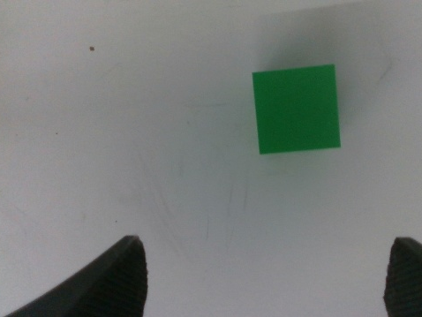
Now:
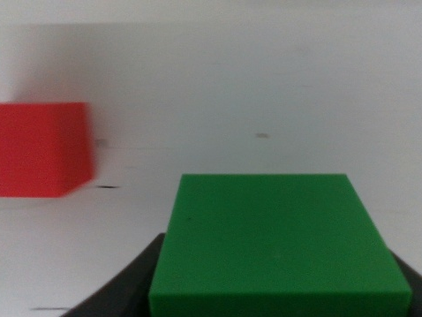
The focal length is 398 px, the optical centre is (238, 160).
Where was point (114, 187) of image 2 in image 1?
out of view
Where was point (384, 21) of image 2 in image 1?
out of view
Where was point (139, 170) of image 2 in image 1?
out of view
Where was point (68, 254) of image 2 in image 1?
out of view
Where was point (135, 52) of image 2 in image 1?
out of view
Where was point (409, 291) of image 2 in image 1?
on the gripper
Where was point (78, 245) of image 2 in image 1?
out of view
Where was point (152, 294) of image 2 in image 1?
on the gripper
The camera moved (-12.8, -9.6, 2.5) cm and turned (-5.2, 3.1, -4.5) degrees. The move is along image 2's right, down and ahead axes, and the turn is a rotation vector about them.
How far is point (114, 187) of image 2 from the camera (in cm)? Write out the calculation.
Same point in image 1: out of view, so can't triangulate
Depth ≈ 25.8 cm
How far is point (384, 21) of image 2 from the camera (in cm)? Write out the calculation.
Same point in image 1: out of view, so can't triangulate
Depth ≈ 24.0 cm
